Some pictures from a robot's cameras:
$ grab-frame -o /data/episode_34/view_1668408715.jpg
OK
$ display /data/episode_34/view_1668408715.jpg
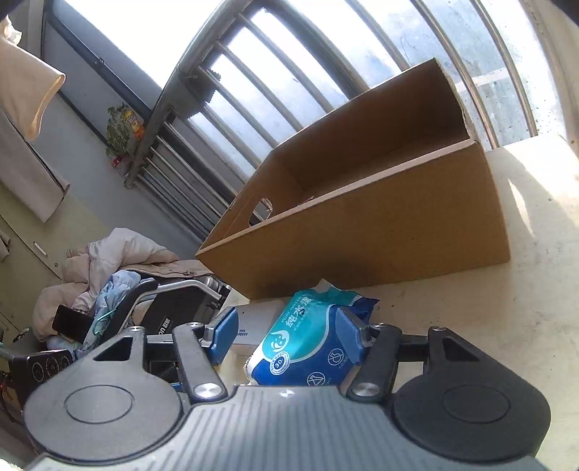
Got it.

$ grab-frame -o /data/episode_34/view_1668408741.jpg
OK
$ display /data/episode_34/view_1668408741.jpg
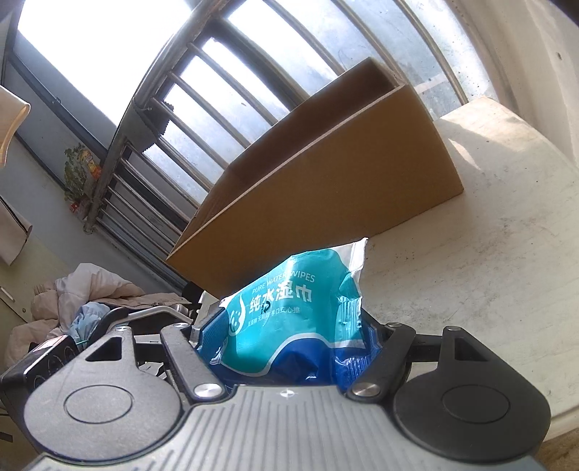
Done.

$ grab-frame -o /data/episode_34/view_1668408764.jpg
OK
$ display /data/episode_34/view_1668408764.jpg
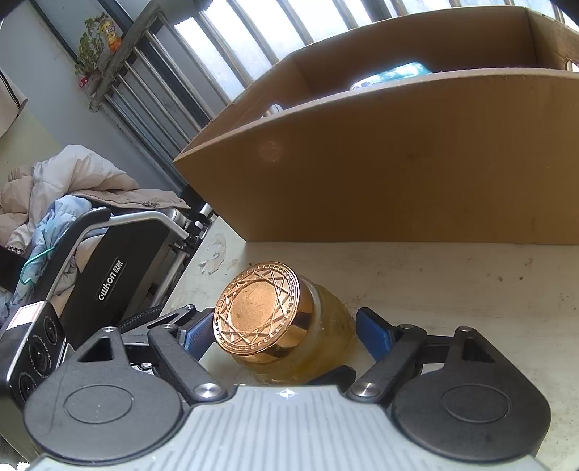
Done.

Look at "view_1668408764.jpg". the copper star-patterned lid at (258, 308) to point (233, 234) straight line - 20.3 cm
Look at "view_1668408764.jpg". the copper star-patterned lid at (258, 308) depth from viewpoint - 12.3 cm
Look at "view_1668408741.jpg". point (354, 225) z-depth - 26.7 cm
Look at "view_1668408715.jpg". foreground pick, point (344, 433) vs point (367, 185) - point (344, 433)
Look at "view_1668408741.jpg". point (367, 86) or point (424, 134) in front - point (424, 134)
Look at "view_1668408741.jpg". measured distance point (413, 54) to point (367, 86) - 32.7 cm
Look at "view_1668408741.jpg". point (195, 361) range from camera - 7.0 cm
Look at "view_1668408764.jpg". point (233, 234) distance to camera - 31.4 cm
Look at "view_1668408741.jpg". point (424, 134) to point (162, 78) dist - 80.6 cm
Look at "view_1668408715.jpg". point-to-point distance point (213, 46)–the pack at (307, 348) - 81.9 cm
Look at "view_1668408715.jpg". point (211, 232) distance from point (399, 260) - 28.9 cm
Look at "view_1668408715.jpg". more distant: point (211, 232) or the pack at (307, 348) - point (211, 232)
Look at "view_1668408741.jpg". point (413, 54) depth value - 52.4 cm
